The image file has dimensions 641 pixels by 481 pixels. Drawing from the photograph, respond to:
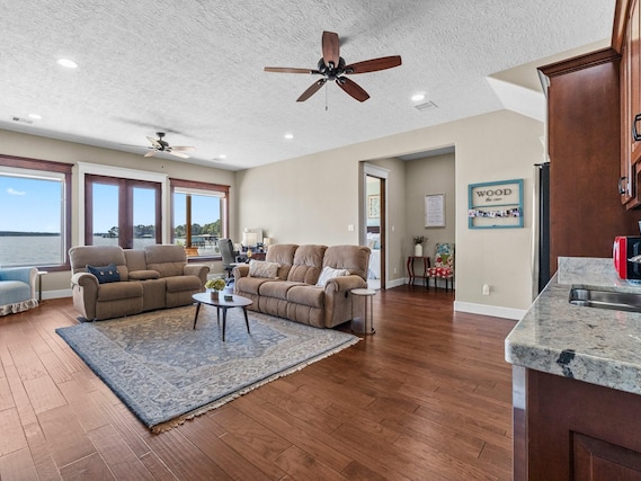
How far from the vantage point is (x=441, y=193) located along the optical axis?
690 cm

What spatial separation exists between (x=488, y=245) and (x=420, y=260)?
2.54 meters

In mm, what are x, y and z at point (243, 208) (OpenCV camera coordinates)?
(-2028, -826, 8267)

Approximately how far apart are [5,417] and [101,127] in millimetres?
4486

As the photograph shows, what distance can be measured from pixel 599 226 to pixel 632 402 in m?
1.68

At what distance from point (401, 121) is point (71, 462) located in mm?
5088

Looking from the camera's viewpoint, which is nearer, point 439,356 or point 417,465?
point 417,465

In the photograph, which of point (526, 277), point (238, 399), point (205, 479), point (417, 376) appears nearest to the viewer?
point (205, 479)

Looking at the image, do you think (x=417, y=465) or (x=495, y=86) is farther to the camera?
(x=495, y=86)

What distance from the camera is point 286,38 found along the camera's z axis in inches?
110

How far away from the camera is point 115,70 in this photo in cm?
324

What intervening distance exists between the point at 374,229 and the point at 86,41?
594 cm

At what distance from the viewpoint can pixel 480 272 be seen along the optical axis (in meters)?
4.68

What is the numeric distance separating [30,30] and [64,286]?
4532 mm

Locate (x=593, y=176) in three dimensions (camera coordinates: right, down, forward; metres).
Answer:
(1.55, -0.37, 1.88)

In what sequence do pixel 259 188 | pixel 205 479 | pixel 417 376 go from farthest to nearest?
1. pixel 259 188
2. pixel 417 376
3. pixel 205 479

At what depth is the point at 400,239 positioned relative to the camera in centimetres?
720

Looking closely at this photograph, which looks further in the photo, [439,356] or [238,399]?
[439,356]

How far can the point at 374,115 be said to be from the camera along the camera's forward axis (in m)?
4.62

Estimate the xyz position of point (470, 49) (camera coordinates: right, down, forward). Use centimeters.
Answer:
(138, -177, 301)

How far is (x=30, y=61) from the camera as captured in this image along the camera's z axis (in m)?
3.02

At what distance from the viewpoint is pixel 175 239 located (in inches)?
287

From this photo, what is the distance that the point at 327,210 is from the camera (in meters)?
6.50
